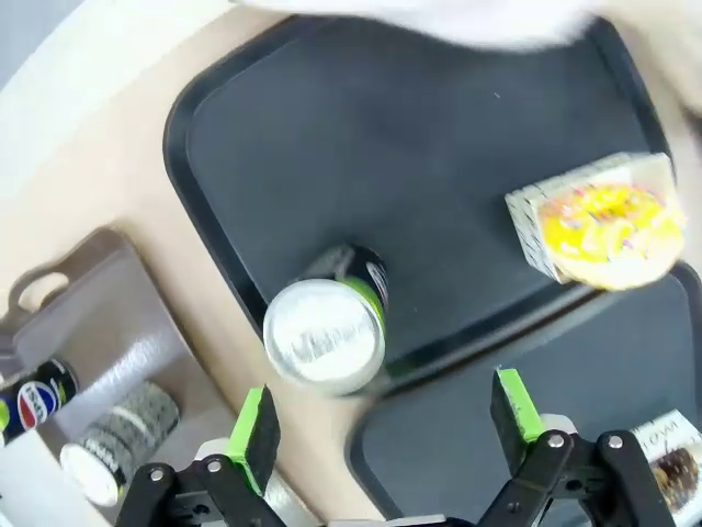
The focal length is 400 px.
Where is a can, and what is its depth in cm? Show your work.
Pixel: (325, 321)
Edge pixels: (266, 315), (384, 322)
Span in pixels = √((384 - 266)² + (322 - 315)²) = 118 px
Actual span ≈ 5.1 cm
Depth = focal length × actual span / span in pixels = 400 × 5.1 / 118 = 17.3 cm
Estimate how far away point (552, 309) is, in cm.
27.4
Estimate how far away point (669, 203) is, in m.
0.191
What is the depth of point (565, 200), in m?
0.220
